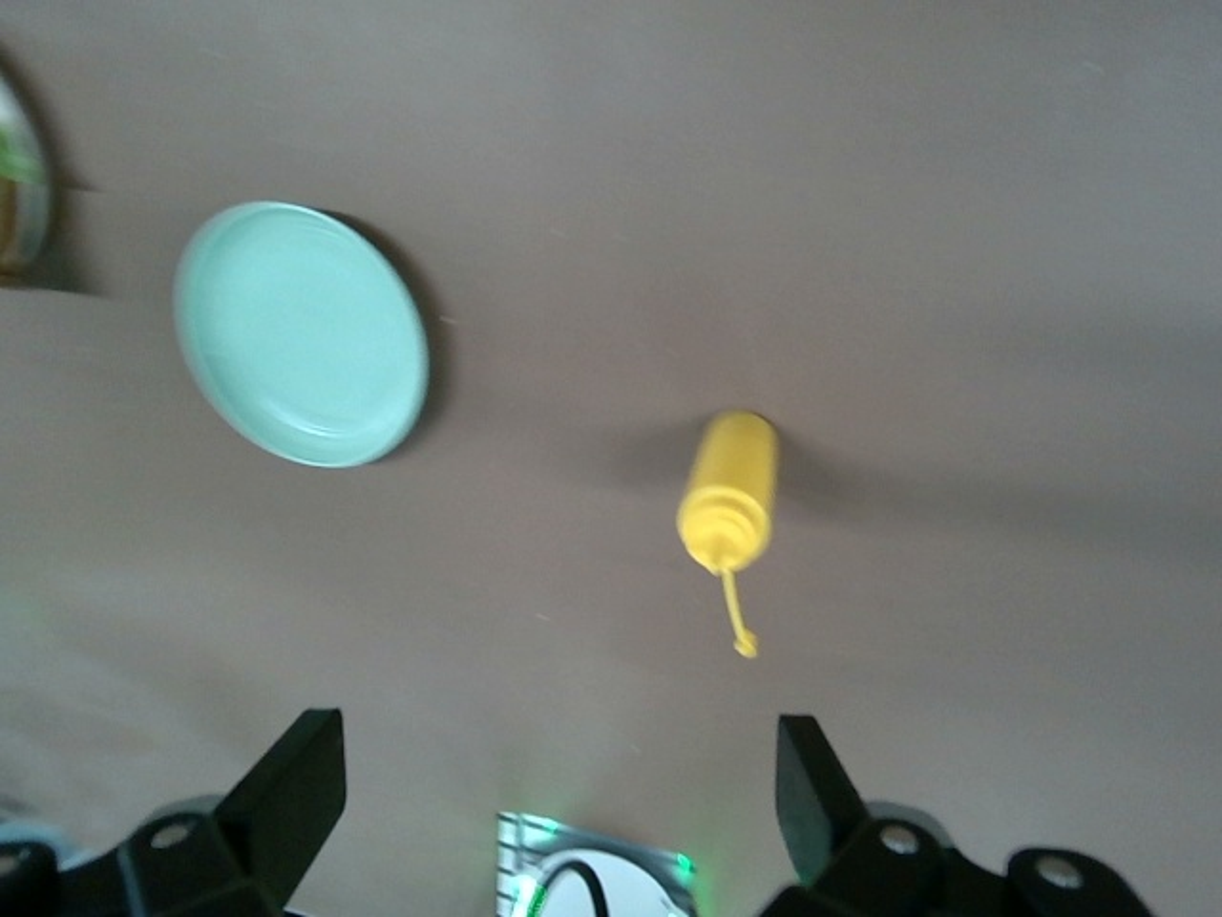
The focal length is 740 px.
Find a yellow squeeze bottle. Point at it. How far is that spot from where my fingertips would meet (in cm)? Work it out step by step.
Where the fingertips would meet: pixel (567, 730), depth ~ 16.4 cm
Yellow squeeze bottle: pixel (732, 486), depth ~ 40.5 cm
Ahead = object depth - fingertip depth = 40.5 - 16.4 = 24.1 cm
Right of the fingertips ~ 7.4 cm
Down from the fingertips ~ -4.6 cm
Straight-line distance = sqrt(ahead**2 + right**2 + down**2) = sqrt(24.1**2 + 7.4**2 + (-4.6)**2) = 25.6 cm
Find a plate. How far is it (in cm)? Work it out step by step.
Position in the image: (302, 342)
Opposite edges: (198, 231), (403, 436)
Span in the image = sqrt((403 - 198)**2 + (436 - 231)**2) = 290 px
True span ~ 20.7 cm
Depth = focal length * true span / span in the image = 740 * 20.7 / 290 = 52.8 cm
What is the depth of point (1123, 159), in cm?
40.9
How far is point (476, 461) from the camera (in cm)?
57.9
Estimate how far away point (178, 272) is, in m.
0.57
